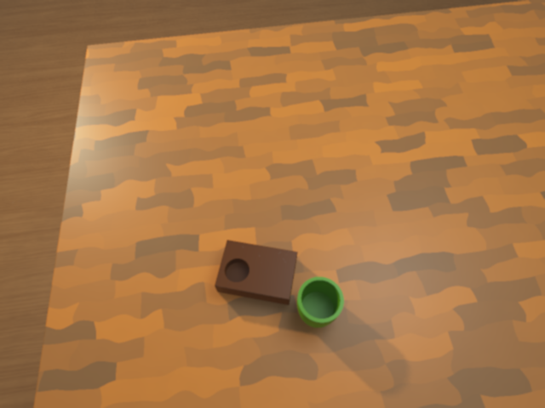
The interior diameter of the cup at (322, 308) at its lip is 4 cm.
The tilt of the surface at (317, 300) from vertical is 90 deg.
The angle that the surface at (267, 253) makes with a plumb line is 90 deg.
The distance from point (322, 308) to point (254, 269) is 9 cm.
